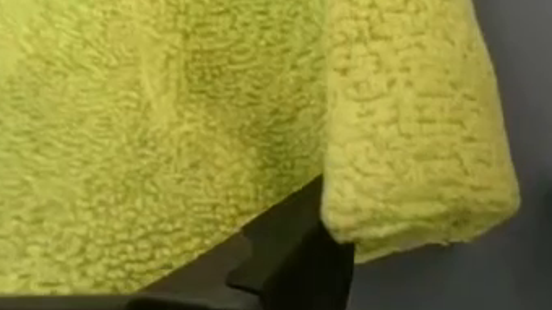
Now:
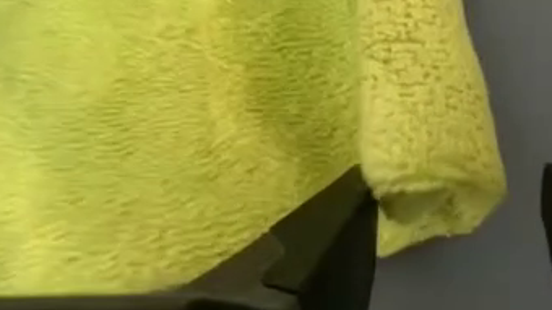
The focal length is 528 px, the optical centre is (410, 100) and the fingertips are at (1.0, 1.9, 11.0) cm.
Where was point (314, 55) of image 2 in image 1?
[272, 16]
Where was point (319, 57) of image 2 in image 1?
[278, 18]
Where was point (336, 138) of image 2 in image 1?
[301, 121]
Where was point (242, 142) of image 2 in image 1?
[184, 129]
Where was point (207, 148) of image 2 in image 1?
[141, 137]
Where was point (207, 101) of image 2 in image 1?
[139, 79]
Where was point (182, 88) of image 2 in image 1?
[109, 64]
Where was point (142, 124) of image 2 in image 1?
[60, 109]
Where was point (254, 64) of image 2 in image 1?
[194, 31]
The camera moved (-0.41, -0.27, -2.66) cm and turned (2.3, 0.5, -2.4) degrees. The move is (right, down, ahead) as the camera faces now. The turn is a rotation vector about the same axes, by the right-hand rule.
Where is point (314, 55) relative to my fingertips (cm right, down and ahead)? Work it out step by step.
In image 1: (272, 16)
Lens distortion: small
With the camera's turn undone = (272, 16) rotated by (-2.3, -0.5, 2.4) degrees = (271, 32)
Disparity in x = 271 − 314 = -43 px
Pixels from centre = 271 − 410 = -139 px
Depth = (focal length × move right − pixels from centre × move ahead) / disparity = (528 × (-0.41) − (-139) × (-2.66)) / (-43) = (-216.48 − 369.74) / (-43) = -586.22 / (-43) = 13.6 cm
Right of the camera = (x − centre x) × depth / focal length = (314 − 410) × 13.6 / 528 = -2.5 cm
Down from the camera = (y − centre y) × depth / focal length = (55 − 100) × 13.6 / 528 = -1.2 cm
From the fingertips = (right, down, depth) − fingertips = (-2.5, -1.2, 13.6) − (1.0, 1.9, 11.0) = (-3.5, -3.1, 2.6) cm
Between the fingers? no
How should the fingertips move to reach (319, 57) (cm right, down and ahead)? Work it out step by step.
In image 1: (278, 18)
Lens distortion: small
With the camera's turn undone = (278, 18) rotated by (-2.3, -0.5, 2.4) degrees = (277, 34)
Disparity in x = 277 − 319 = -42 px
Pixels from centre = 277 − 410 = -133 px
Depth = (focal length × move right − pixels from centre × move ahead) / disparity = (528 × (-0.41) − (-133) × (-2.66)) / (-42) = (-216.48 − 353.78) / (-42) = -570.26 / (-42) = 13.6 cm
Right of the camera = (x − centre x) × depth / focal length = (319 − 410) × 13.6 / 528 = -2.3 cm
Down from the camera = (y − centre y) × depth / focal length = (57 − 100) × 13.6 / 528 = -1.1 cm
From the fingertips = (right, down, depth) − fingertips = (-2.3, -1.1, 13.6) − (1.0, 1.9, 11.0) = (-3.3, -3.0, 2.6) cm
Between the fingers? no
